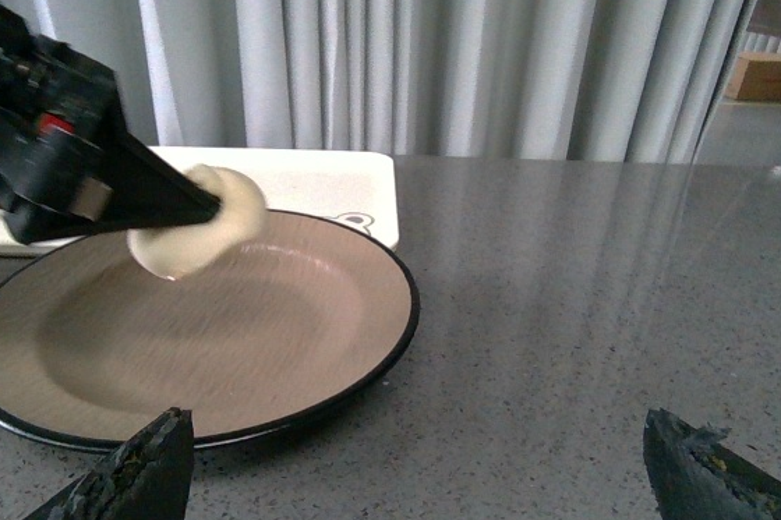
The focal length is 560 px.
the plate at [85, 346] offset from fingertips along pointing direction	6.3 inches.
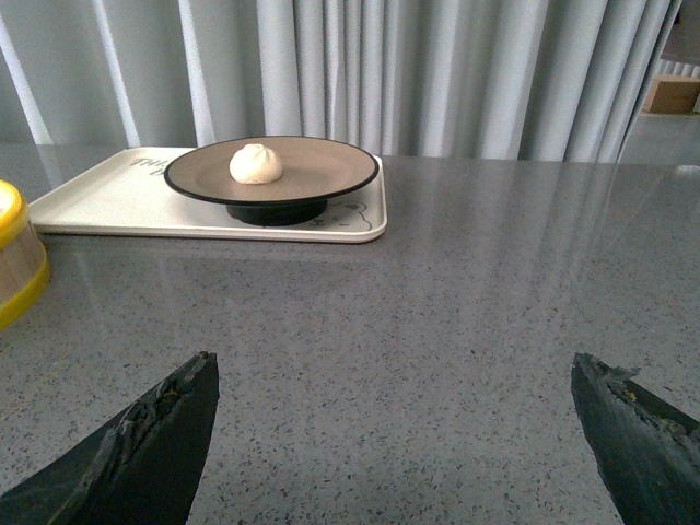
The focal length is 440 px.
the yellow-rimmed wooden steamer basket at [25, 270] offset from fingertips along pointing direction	8.0 inches.
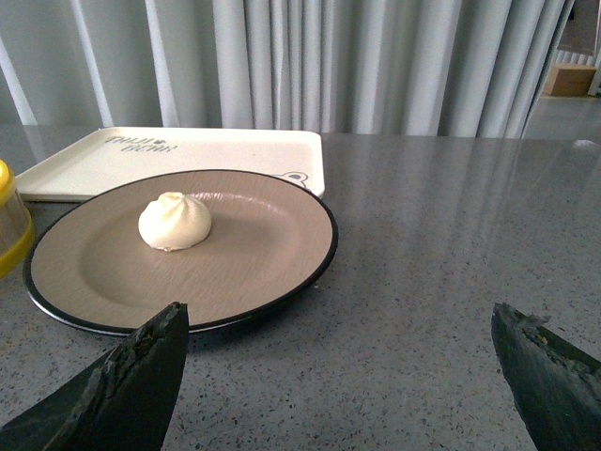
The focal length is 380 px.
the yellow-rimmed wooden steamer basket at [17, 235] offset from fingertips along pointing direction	8.0 inches.
